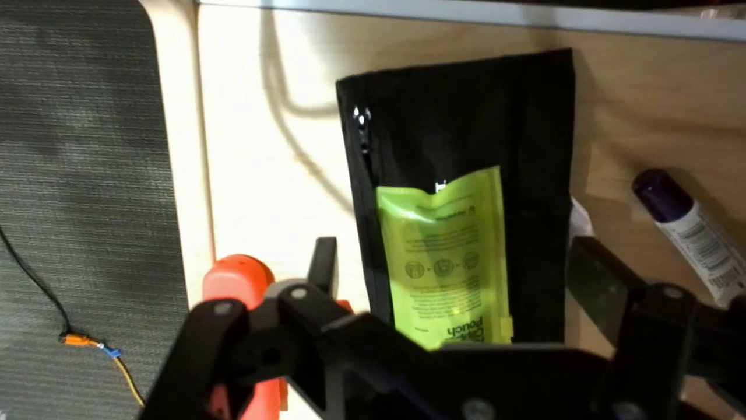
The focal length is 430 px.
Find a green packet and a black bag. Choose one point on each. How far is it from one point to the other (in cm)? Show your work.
Green packet: at (444, 226), depth ≈ 19.9 cm
Black bag: at (446, 120), depth ≈ 18.5 cm
Difference in the image plane ≈ 4.6 cm
Depth difference = 19.9 - 18.5 = 1.4 cm
Total distance = sqrt(difference in the image plane^2 + depth difference^2) = sqrt(4.6^2 + 1.4^2) = 4.8 cm
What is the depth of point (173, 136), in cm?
21.8
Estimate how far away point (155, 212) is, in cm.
107.8
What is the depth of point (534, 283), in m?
0.215
